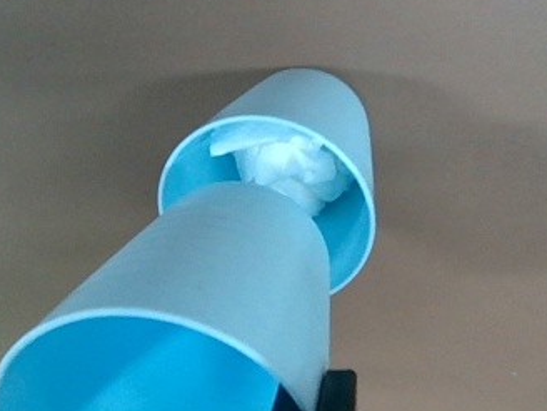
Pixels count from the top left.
**How much more depth does the spot at <274, 15> have than the spot at <127, 261>? Report lengths in m. Number only.**
0.111

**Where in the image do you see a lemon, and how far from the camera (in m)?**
Lemon not visible

**Which lies at a shorter distance from the camera: the spot at <541, 383> or the spot at <397, 147>?**
spot at <397, 147>

**At which pixel can you see a paler cup, and how far away, in m?**
<326, 122>, 0.222 m

